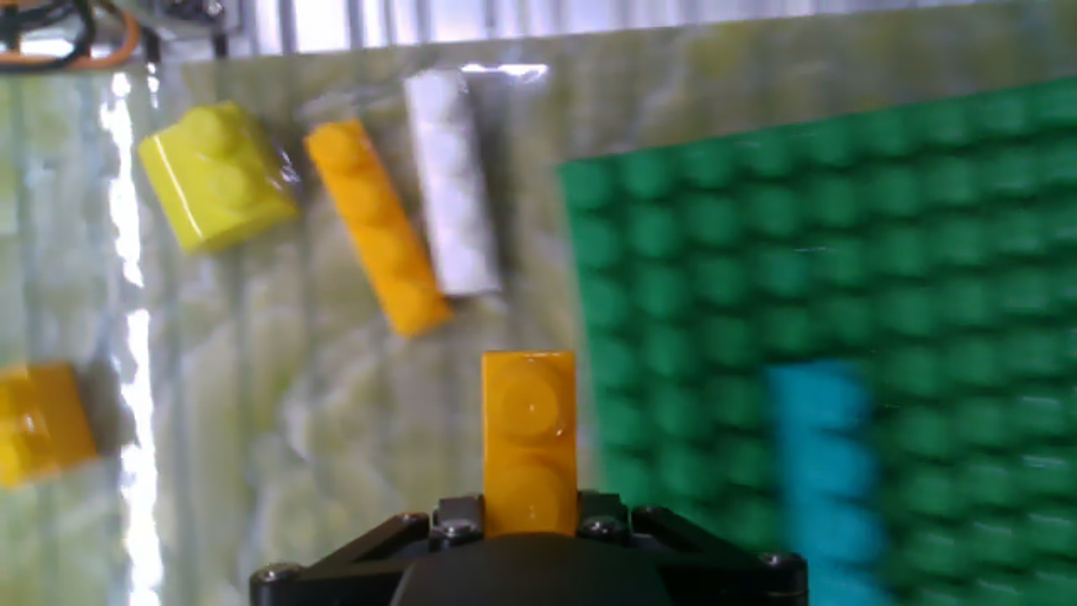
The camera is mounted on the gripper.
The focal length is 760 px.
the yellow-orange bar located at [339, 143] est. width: 3 cm.
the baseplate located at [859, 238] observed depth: 39 cm.
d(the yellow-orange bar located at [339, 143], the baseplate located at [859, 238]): 28 cm.
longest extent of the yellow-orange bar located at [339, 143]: 12 cm.
